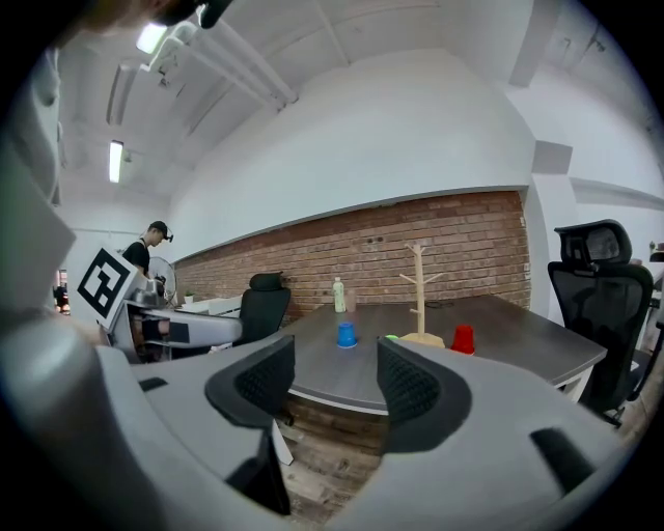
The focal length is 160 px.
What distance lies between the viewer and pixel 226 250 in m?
1.772

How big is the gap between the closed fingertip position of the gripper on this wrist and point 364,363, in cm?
41.4

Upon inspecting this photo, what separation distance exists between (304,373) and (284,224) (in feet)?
3.623

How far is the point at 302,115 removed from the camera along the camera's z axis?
1156 mm

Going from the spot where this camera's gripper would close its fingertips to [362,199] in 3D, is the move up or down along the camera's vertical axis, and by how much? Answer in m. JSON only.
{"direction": "up", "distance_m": 0.441}

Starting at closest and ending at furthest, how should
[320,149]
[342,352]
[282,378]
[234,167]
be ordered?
1. [282,378]
2. [342,352]
3. [320,149]
4. [234,167]

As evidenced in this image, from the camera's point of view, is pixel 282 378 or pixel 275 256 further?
pixel 275 256

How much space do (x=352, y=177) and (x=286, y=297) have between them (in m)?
0.973

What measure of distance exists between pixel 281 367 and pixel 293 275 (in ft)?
4.243

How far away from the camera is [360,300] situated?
1099 mm

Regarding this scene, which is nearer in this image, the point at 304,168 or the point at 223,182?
the point at 304,168

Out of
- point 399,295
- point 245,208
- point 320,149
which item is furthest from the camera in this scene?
point 245,208

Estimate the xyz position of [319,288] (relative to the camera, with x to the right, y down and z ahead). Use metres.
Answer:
(-0.111, 0.232, 1.235)

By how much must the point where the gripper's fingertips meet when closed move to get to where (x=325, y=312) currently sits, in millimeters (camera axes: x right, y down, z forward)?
(-42, 286, 865)

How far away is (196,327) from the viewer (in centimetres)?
11.4

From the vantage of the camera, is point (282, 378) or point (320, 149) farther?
point (320, 149)

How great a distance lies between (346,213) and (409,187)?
48.2cm

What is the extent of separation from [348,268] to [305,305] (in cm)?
49.6

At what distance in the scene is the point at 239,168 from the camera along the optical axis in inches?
58.88

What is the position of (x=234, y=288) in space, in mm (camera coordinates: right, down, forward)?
(-1183, 351, 1695)

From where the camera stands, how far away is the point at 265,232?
4.853 ft

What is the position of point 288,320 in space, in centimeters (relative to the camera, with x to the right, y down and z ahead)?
(-40.5, 56.4, 135.8)

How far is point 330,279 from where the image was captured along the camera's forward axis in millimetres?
1195

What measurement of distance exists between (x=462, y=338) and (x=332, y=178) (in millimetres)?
1127

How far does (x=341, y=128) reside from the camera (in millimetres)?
1004

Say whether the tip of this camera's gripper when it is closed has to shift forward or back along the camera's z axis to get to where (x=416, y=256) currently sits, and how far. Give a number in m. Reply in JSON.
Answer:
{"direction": "forward", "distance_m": 0.347}

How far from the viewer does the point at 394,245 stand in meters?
1.008
